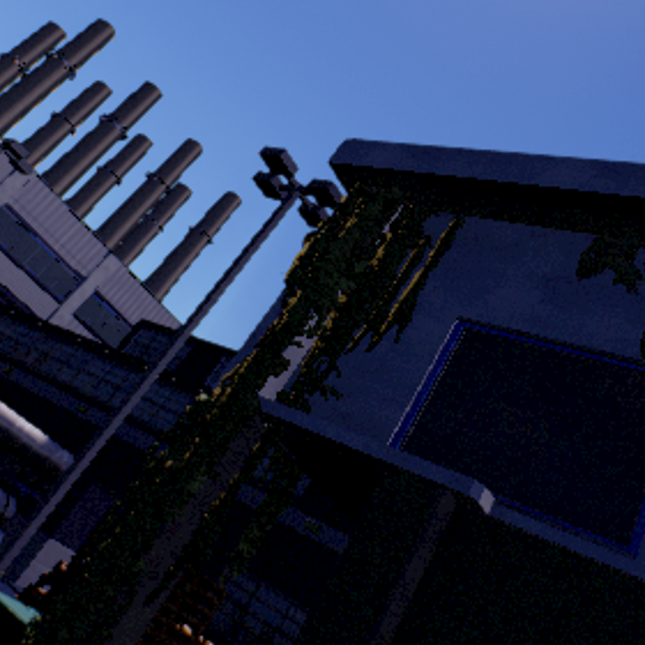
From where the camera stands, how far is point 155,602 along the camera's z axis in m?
12.7

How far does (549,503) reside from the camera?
10236 millimetres

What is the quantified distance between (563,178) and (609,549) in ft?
18.5

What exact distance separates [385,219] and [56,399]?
21581 mm

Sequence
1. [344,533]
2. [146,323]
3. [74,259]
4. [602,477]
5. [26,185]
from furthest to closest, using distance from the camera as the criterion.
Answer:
[74,259]
[26,185]
[146,323]
[344,533]
[602,477]

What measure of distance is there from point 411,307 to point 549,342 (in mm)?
2687

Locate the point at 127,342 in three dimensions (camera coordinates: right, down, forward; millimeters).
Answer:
(-8797, 543, 37324)

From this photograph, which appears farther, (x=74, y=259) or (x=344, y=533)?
(x=74, y=259)

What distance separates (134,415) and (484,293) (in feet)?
64.3

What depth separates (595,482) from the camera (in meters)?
10.1

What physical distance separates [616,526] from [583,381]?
2.14 metres

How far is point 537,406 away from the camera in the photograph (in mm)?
11102

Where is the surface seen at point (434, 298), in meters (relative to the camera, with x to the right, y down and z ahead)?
(2.03, -0.46, 13.15)

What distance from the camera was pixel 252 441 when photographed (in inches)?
528

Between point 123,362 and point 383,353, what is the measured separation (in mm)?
20426

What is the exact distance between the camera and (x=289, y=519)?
23.4 metres

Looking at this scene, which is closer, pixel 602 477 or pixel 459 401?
pixel 602 477

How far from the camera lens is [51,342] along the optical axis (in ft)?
115

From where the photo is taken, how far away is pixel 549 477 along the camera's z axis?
10.4 m

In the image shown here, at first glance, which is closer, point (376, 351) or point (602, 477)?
point (602, 477)

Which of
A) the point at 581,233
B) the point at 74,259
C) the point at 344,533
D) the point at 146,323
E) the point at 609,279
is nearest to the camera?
the point at 609,279

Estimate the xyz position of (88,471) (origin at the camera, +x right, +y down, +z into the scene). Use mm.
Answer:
(-7741, 4731, 28635)

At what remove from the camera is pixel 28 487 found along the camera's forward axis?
2984 cm
